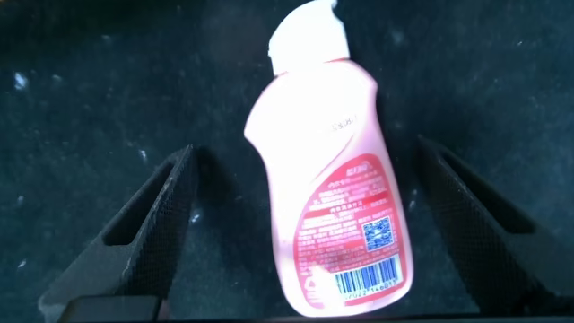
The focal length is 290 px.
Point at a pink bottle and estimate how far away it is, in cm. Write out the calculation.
Position in the image: (342, 242)
Edge pixels: (267, 172), (385, 146)
Size in pixels = √((385 - 267)² + (172 - 146)²) = 121 px
Actual size ≈ 4.4 cm
Depth = focal length · actual size / size in pixels = 290 · 4.4 / 121 = 10.5 cm
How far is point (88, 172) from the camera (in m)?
0.13
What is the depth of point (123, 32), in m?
0.12
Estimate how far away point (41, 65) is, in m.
0.12
